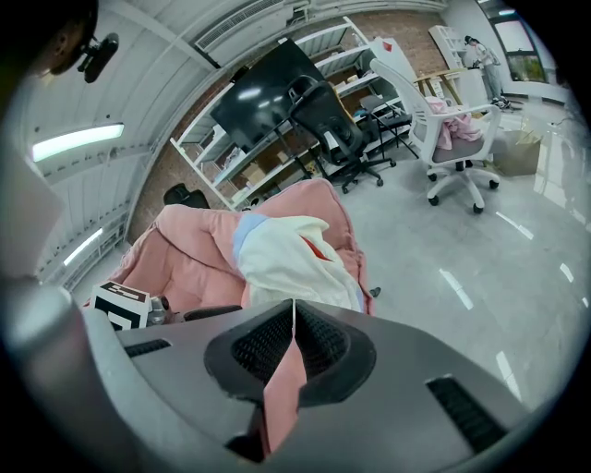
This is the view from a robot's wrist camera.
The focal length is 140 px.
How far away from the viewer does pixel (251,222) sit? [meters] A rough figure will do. Around 0.22 meters.
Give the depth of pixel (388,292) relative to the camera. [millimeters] About 552 millimeters.
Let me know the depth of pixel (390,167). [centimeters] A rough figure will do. Looks like 125 centimeters.
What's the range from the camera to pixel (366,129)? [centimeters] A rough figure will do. Close to 103 centimeters.
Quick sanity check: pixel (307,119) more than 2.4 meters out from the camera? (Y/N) N
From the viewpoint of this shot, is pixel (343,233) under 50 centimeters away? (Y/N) Y
